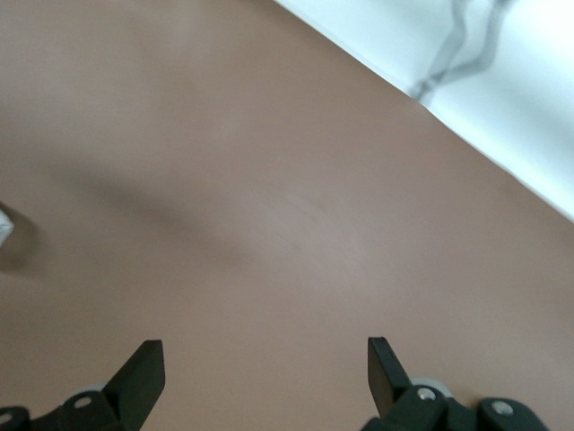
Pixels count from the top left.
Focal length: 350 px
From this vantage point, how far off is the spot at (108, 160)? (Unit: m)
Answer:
0.457
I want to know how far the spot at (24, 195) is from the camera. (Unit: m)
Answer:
0.442
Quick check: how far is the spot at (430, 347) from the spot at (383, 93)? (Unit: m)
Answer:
0.399
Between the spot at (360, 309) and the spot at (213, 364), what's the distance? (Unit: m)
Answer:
0.227
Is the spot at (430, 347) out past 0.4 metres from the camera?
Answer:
yes
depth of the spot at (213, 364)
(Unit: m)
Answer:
0.490
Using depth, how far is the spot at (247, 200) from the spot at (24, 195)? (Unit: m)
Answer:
0.285
